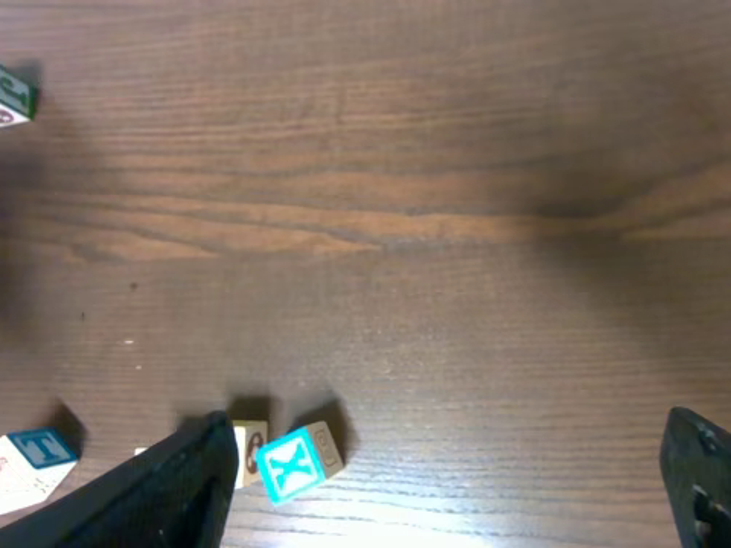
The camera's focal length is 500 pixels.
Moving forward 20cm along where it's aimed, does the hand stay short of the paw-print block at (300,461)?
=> no
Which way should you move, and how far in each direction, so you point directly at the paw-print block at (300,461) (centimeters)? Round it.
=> I'd say 7cm left and 12cm down.
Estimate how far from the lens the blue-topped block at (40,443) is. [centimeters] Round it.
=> Depth: 28cm.
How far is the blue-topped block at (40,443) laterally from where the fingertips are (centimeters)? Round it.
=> Estimate: 23cm left.
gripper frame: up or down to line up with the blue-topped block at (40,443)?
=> Go down.
